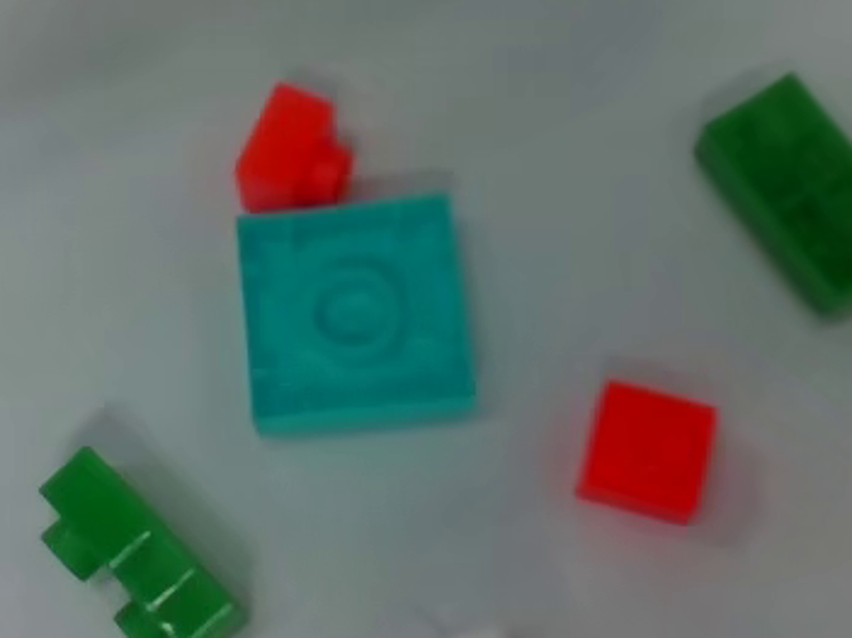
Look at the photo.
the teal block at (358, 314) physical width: 3cm
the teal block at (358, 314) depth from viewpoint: 21cm
